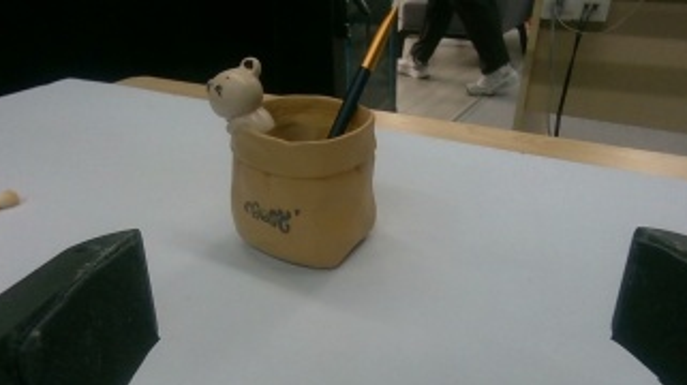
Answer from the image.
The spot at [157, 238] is 0.0 cm above the work surface.
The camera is 16.0 cm above the work surface.
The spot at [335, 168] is 6.1 cm above the work surface.
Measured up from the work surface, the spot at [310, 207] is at 4.1 cm.
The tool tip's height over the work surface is 8.7 cm.
